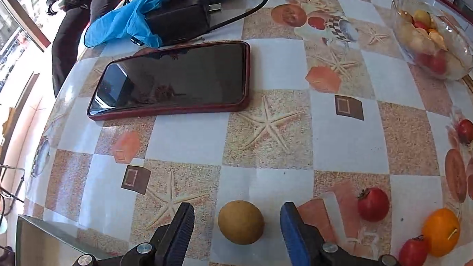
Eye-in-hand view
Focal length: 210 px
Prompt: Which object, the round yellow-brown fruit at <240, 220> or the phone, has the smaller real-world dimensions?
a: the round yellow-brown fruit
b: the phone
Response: a

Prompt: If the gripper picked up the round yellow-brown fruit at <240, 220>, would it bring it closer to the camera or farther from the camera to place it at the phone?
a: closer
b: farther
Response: b

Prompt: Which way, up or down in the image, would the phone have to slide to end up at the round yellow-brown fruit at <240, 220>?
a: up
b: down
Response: b

